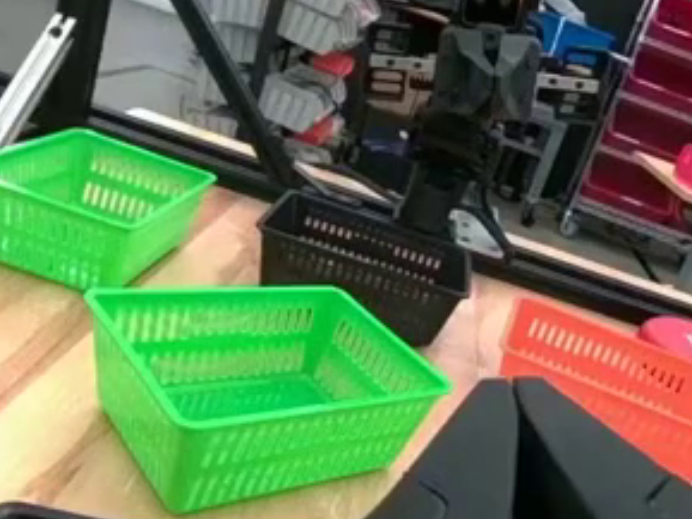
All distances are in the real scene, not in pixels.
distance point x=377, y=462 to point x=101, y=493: 5.1 in
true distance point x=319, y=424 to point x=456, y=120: 16.9 in
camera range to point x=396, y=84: 23.3 in
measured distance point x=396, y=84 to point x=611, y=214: 155.0 in
